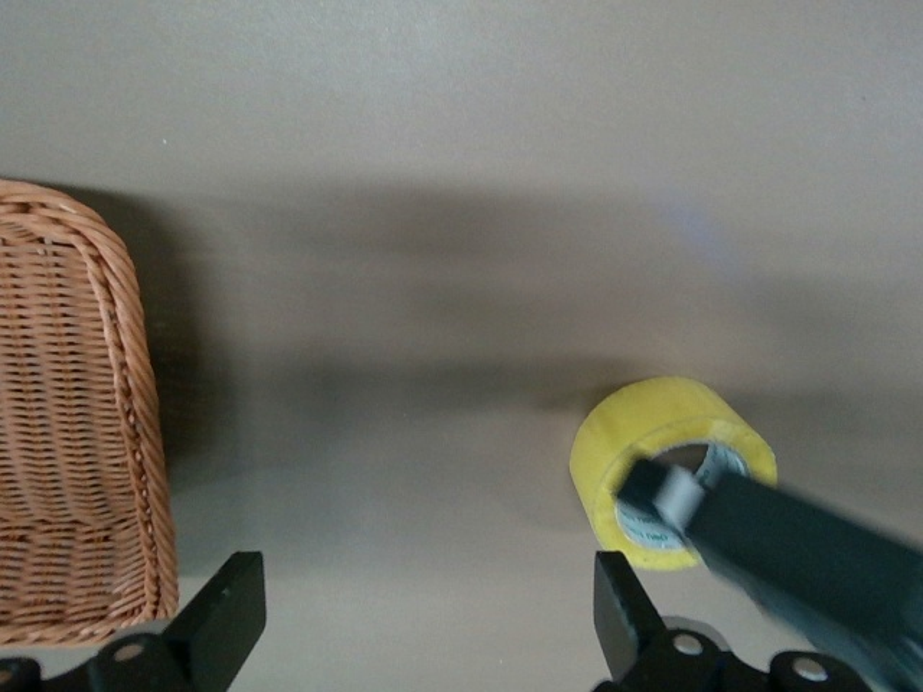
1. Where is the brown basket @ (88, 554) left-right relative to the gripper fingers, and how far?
20.6 cm left
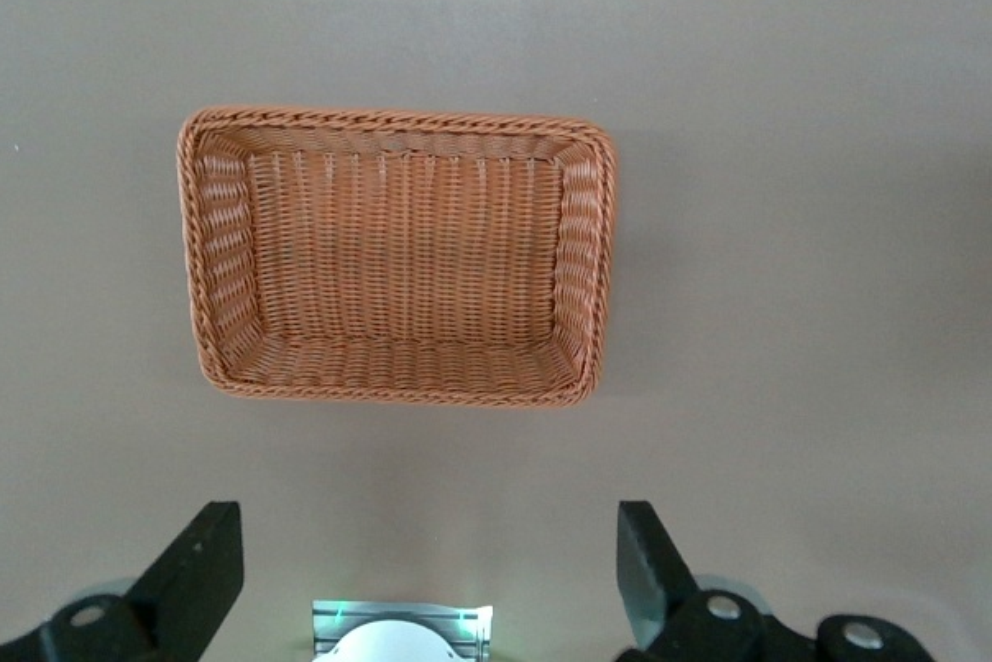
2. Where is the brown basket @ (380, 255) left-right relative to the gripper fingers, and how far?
7.1 cm left
